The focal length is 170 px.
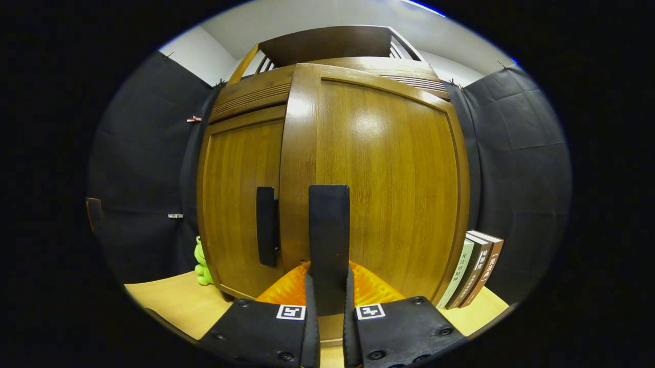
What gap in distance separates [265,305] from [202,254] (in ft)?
1.727

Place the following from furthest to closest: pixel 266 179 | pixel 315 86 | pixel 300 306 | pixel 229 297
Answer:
pixel 229 297
pixel 266 179
pixel 315 86
pixel 300 306

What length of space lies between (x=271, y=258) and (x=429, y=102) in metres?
0.373

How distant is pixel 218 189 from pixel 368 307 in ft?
1.153

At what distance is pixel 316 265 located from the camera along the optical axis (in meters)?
0.105

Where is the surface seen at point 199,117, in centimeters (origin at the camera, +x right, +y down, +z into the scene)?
(-91.3, -56.9, 78.8)

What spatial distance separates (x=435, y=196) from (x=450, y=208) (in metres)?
0.042

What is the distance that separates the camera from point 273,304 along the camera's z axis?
0.065 meters

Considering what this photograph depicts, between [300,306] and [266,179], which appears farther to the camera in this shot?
[266,179]

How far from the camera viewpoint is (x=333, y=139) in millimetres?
161

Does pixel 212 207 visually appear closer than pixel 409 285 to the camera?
No

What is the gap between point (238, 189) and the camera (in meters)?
0.284

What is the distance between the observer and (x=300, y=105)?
0.501 ft

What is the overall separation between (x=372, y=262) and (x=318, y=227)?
0.363ft

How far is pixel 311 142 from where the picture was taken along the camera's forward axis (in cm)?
15.6

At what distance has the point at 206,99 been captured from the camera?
822mm

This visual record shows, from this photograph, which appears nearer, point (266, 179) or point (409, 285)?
point (409, 285)

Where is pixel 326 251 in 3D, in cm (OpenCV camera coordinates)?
(-0.1, 5.1, 10.7)

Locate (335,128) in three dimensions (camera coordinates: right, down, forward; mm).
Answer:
(7, -70, 161)

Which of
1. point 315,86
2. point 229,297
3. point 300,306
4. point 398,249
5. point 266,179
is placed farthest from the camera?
point 229,297

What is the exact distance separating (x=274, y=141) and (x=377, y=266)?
10.89 inches

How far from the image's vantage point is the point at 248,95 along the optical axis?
299 millimetres

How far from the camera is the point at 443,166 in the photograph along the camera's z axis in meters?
0.189
